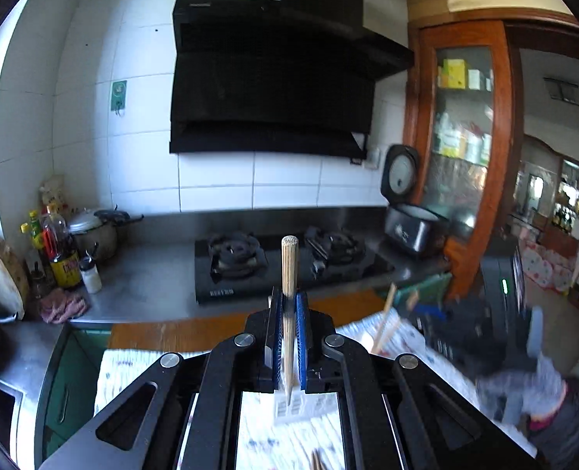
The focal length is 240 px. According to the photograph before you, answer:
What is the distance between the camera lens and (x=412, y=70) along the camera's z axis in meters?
1.011

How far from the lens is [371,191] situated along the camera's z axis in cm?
129.9

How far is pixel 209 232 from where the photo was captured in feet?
3.411

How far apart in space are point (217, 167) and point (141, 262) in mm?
504

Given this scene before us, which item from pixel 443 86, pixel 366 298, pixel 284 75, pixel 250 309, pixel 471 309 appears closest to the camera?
pixel 471 309

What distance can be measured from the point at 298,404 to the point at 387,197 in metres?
1.054

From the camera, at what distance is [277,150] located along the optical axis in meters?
0.969

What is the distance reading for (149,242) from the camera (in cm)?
94.3

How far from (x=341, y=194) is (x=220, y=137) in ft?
2.239

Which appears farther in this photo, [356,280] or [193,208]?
[193,208]

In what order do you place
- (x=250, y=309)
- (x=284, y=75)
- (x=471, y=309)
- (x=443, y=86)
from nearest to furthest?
(x=471, y=309), (x=250, y=309), (x=284, y=75), (x=443, y=86)

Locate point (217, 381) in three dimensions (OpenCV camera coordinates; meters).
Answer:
(-0.020, 0.041, 0.056)

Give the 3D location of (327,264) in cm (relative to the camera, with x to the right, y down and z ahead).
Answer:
(14.7, 11.4, 92.2)

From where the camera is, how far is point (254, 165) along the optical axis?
3.350ft

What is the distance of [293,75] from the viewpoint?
816mm

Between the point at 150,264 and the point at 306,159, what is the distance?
2.696 feet

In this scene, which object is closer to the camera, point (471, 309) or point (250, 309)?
point (471, 309)

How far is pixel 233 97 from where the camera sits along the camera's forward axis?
0.783 meters

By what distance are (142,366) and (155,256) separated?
1.762 feet

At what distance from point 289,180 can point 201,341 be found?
81.9 cm

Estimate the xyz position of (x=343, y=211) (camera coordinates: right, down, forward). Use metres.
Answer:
(0.286, -0.127, 1.249)

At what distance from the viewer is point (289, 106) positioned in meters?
0.874

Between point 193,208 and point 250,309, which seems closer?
point 250,309
